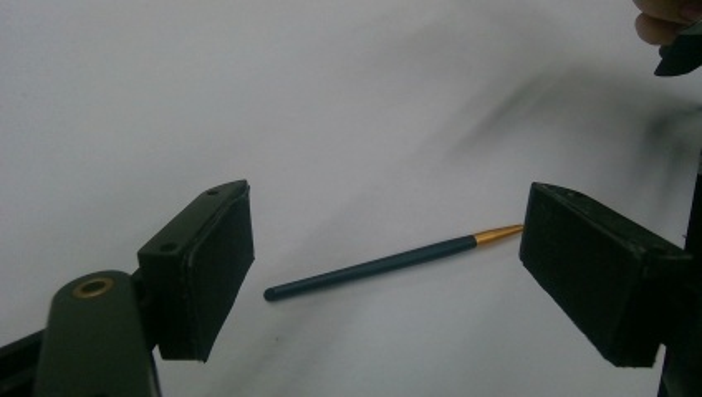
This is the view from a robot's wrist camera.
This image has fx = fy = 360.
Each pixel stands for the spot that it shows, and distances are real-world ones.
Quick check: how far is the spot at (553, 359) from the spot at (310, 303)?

119 mm

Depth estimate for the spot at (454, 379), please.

155 mm

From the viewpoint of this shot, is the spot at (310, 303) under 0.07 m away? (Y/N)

N

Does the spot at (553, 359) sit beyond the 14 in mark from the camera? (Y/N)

N

